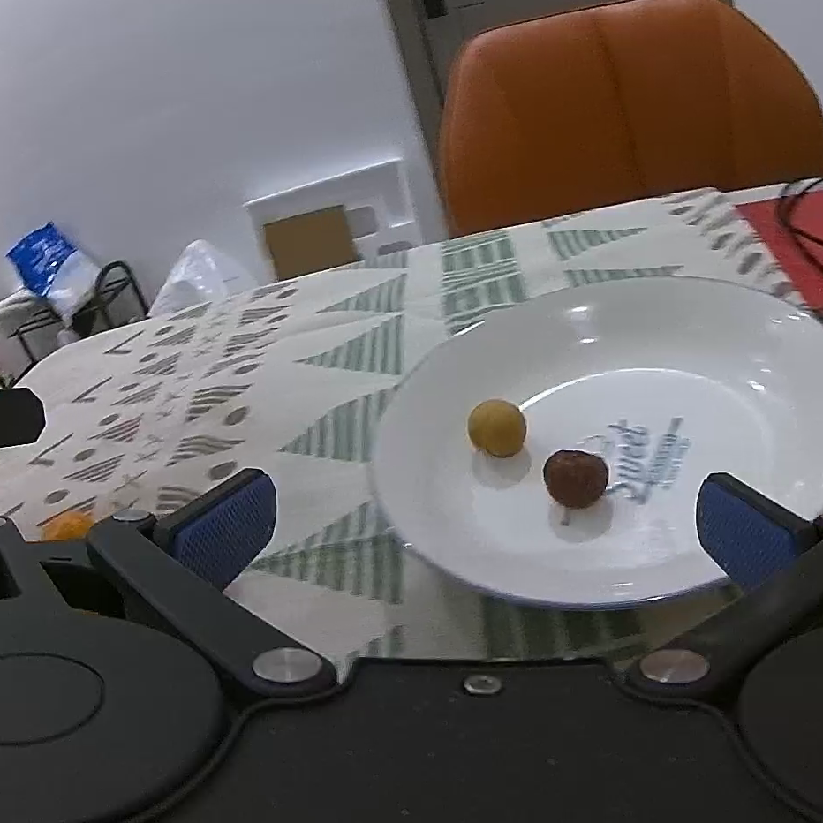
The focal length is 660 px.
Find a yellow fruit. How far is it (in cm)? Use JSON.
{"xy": [495, 422], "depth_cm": 29.0}
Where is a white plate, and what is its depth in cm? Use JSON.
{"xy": [676, 378], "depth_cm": 31.3}
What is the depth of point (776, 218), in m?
0.469
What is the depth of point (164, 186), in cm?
176.0
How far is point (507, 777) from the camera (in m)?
0.043
